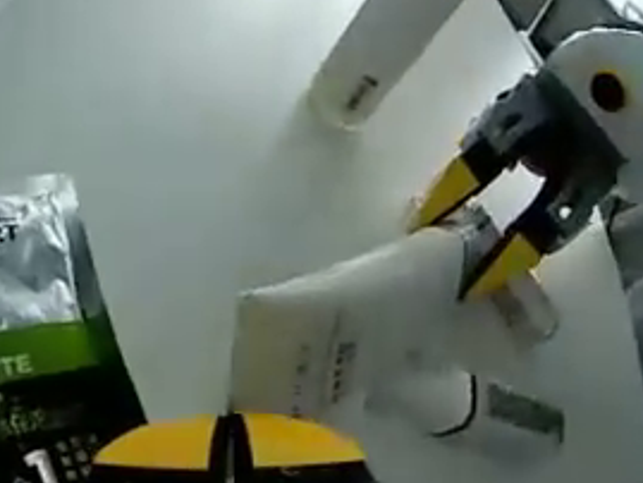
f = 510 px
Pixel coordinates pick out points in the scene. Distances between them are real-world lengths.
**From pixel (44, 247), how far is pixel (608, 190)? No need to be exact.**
About 30 centimeters.

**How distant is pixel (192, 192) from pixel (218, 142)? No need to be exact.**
About 4 centimeters.

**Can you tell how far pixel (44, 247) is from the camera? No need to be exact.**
About 17 centimeters.

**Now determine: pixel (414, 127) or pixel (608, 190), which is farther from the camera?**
Pixel (414, 127).

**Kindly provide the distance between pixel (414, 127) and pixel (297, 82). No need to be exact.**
About 10 centimeters.

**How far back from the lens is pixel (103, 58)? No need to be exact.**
About 23 centimeters.

